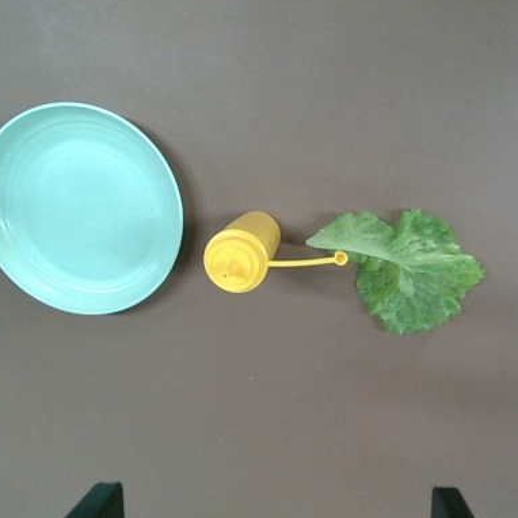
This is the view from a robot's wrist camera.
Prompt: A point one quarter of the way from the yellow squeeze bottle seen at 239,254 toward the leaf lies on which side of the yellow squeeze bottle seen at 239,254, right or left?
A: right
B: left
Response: A: right

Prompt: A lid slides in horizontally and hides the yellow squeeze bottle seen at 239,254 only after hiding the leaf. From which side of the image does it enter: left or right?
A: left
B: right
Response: B: right

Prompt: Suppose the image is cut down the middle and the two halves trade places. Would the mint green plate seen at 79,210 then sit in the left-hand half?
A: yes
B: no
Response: B: no

